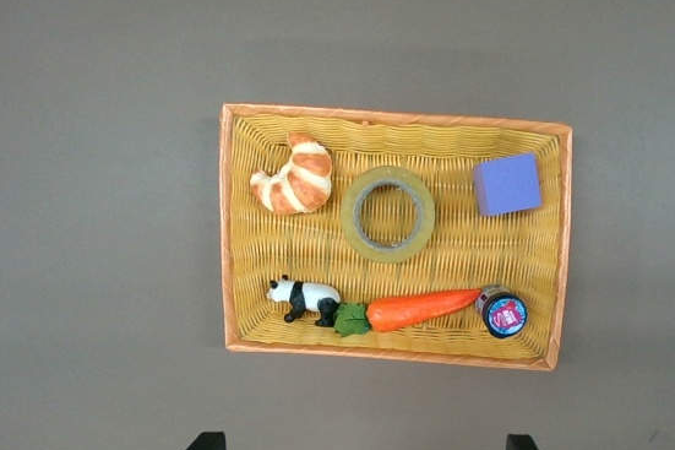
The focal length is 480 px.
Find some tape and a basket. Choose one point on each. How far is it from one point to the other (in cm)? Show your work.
Tape: pixel (398, 177), depth ≈ 54.6 cm
Basket: pixel (518, 250), depth ≈ 59.8 cm
Gap across the image ≈ 17.2 cm
Depth gap = 59.8 − 54.6 = 5.2 cm
Straight-line distance = √(gap across the image² + depth gap²) = √(17.2² + 5.2²) = 18.0 cm
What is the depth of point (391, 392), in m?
0.633
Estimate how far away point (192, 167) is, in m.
0.599
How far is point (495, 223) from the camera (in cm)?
60.0
